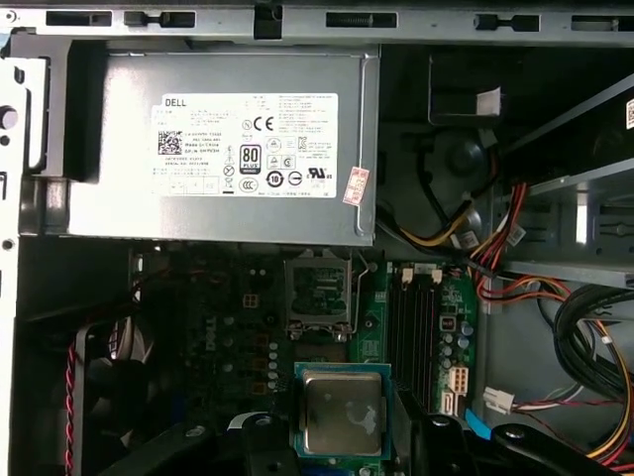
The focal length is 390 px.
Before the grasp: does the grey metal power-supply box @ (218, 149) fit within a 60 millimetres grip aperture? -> no
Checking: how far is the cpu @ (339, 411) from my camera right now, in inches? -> Close to 5.9 inches.
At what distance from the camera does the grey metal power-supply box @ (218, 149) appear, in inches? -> About 6.3 inches from the camera.
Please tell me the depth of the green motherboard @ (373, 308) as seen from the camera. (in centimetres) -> I'd say 29.6 centimetres.
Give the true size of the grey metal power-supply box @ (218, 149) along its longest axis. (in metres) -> Looks like 0.114 metres.
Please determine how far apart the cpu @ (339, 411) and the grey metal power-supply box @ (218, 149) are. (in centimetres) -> About 11.4 centimetres apart.
